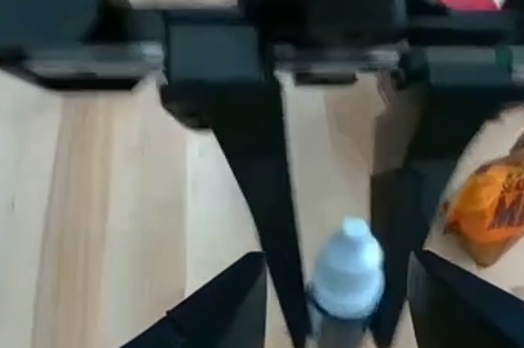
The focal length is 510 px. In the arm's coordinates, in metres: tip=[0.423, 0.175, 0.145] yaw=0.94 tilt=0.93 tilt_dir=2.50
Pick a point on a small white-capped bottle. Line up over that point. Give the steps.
Small white-capped bottle: at (345, 281)
Spot straight below the gripper: (343, 297)
Offset right in the picture ≈ 0.000 m
Offset up in the picture ≈ 0.003 m
Picture right, in the arm's axes = (cos(yaw), sin(yaw)) = (cos(0.94), sin(0.94)) = (0.590, 0.808)
Picture up, in the arm's axes = (-sin(yaw), cos(yaw)) = (-0.808, 0.590)
Move = offset right * picture right + offset up * picture up = 0.000 * (0.590, 0.808) + 0.003 * (-0.808, 0.590) = (-0.002, 0.002) m
Goal = tip + move = (0.423, 0.175) + (-0.002, 0.002) = (0.421, 0.177) m
Distance to move = sqrt((-0.002)^2 + 0.002^2) = 0.003 m
Lined up to begin with (within 0.02 m)? 0.003 < 0.02, so yes
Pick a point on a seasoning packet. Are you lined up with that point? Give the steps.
Seasoning packet: at (521, 182)
Spot straight below the gripper: (343, 297)
Offset right in the picture ≈ 0.095 m
Offset up in the picture ≈ 0.089 m
Picture right, in the arm's axes = (cos(yaw), sin(yaw)) = (cos(0.94), sin(0.94)) = (0.590, 0.808)
Picture up, in the arm's axes = (-sin(yaw), cos(yaw)) = (-0.808, 0.590)
Move = offset right * picture right + offset up * picture up = 0.095 * (0.590, 0.808) + 0.089 * (-0.808, 0.590) = (-0.016, 0.129) m
Goal = tip + move = (0.423, 0.175) + (-0.016, 0.129) = (0.407, 0.304) m
Distance to move = sqrt((-0.016)^2 + 0.129^2) = 0.130 m
Lined up (within 0.02 m)? 0.130 >= 0.02, so no
